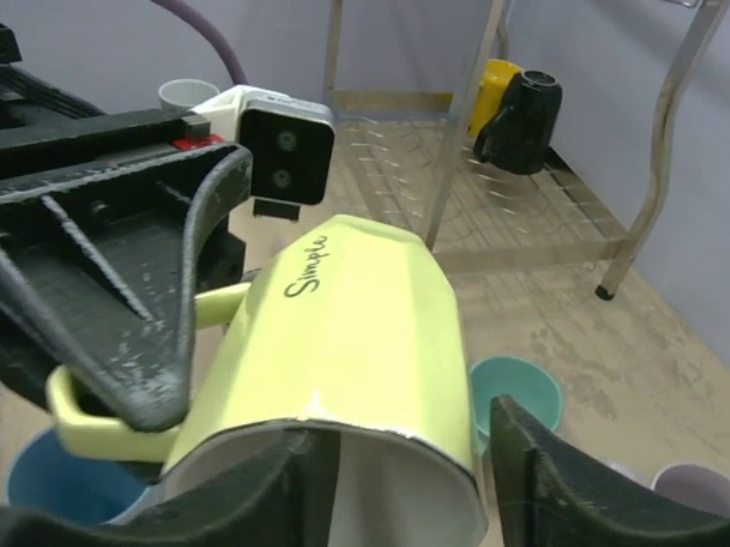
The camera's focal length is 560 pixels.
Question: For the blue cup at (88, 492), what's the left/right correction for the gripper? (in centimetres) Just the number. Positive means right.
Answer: -22

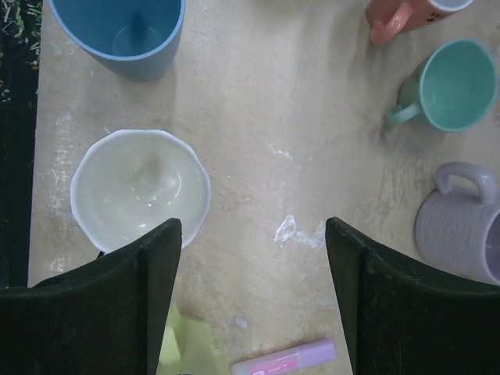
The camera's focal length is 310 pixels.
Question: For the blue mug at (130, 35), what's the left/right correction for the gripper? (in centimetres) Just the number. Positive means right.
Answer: -11

